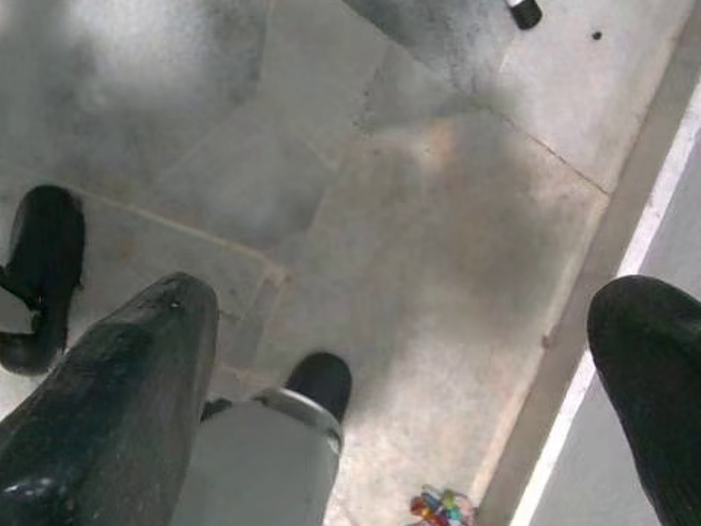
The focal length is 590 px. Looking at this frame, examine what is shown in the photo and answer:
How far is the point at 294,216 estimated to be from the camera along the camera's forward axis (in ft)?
2.098

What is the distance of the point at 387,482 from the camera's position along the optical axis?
25.07 inches

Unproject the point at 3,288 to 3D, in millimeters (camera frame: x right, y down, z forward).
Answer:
(-294, 22, 501)

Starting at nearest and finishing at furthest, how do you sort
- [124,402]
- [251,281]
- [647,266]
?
[124,402] → [647,266] → [251,281]

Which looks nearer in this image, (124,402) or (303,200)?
(124,402)

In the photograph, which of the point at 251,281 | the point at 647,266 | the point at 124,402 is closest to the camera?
the point at 124,402

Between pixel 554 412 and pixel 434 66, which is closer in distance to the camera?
pixel 554 412

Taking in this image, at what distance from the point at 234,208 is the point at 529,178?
32.3 cm

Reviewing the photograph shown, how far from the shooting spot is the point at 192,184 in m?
0.633

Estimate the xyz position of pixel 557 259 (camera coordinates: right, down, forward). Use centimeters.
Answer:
(22.6, -0.4, 65.7)

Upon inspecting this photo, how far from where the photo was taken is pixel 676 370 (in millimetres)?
77

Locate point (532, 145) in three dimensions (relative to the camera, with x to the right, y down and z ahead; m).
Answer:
(0.199, -0.129, 0.656)

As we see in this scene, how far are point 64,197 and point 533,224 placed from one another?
0.499 metres

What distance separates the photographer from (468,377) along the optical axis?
0.647 meters

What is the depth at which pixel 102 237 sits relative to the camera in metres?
0.628

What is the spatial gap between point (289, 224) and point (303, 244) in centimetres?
2.6

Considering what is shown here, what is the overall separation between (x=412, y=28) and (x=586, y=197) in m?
0.266

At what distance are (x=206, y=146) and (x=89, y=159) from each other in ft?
0.403

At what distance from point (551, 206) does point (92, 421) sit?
0.650 m

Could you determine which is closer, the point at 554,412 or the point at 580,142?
the point at 554,412

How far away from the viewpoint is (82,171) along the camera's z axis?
0.626 meters

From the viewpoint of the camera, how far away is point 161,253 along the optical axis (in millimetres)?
631

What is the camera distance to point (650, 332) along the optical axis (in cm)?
8.3
